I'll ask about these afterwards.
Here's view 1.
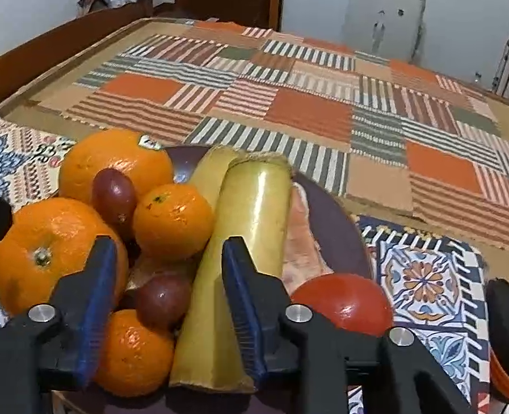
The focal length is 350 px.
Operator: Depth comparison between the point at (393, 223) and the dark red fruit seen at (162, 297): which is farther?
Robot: the point at (393, 223)
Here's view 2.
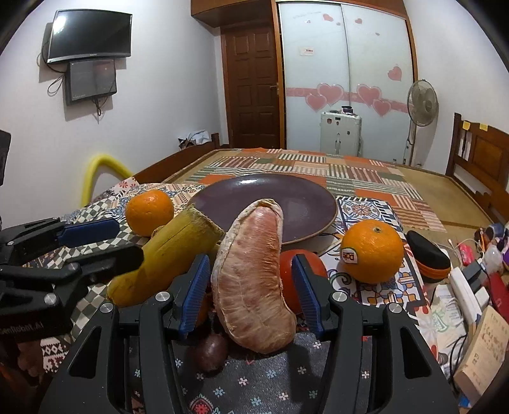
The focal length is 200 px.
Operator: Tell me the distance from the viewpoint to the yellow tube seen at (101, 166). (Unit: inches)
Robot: 42.1 inches
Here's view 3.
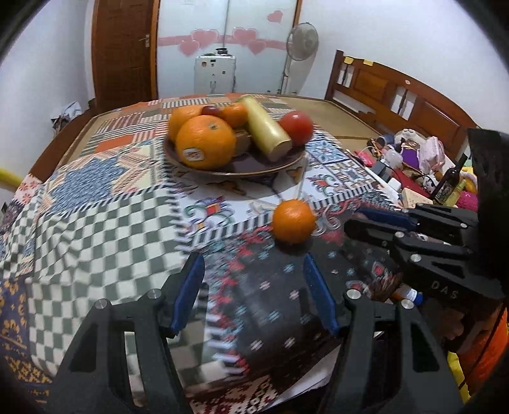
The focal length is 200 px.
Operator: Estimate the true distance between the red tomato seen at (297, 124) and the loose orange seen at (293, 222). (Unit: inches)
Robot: 5.6 inches
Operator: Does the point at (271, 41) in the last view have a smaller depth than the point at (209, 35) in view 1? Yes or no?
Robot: no
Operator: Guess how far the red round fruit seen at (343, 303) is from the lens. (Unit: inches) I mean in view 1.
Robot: 4.8 inches
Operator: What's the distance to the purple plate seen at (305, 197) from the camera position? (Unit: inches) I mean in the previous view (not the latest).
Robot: 10.6 inches
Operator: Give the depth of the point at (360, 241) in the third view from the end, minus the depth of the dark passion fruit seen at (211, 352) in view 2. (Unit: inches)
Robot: 4.1 inches
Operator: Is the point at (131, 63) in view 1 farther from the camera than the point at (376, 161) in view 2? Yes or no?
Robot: no
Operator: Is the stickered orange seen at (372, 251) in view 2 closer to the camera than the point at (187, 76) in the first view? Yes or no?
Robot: yes
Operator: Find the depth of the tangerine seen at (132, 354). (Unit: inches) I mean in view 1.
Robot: 4.6 inches
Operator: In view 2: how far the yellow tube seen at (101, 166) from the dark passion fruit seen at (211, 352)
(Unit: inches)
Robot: 57.2 inches
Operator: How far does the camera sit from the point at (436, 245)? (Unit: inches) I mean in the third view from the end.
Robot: 9.3 inches
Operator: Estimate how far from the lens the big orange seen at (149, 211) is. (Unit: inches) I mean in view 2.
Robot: 8.2 inches
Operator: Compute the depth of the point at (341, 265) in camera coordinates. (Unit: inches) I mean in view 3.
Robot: 5.9 inches
